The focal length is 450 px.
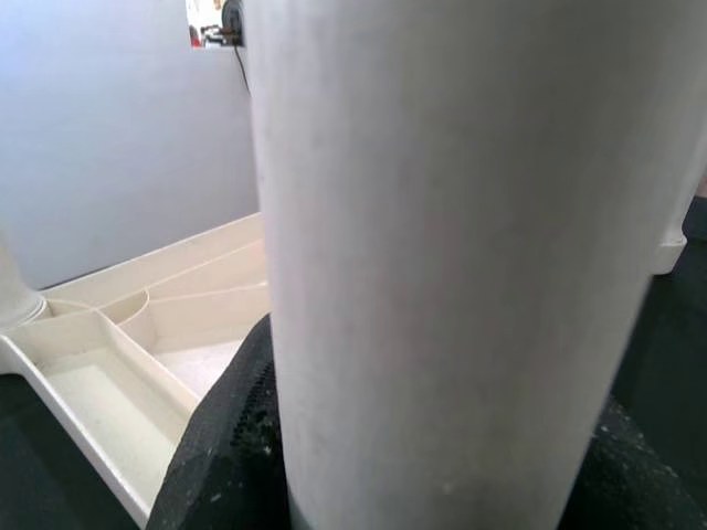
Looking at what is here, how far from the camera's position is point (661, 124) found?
44 millimetres

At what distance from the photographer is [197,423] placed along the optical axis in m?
0.06

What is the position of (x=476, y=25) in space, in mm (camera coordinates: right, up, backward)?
(11, 21, -39)

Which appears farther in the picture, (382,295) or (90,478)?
(90,478)

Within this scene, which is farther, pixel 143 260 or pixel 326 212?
pixel 143 260

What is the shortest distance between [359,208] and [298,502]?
0.04m

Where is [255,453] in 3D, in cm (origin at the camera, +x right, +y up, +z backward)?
(-1.3, -2.6, -6.0)

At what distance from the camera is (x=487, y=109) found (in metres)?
0.04

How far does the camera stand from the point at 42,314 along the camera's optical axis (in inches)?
12.05

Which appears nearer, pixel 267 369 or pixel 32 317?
pixel 267 369

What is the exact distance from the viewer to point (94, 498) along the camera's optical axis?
0.715ft

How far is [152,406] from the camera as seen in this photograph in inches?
10.10

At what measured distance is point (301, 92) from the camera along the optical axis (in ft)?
0.16

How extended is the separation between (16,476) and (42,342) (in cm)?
9.1

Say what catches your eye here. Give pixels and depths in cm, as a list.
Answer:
- leg (454,254): 4.8 cm

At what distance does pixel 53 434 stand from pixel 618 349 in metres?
0.29

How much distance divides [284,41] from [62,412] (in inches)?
10.72

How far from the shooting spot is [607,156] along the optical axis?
44 millimetres
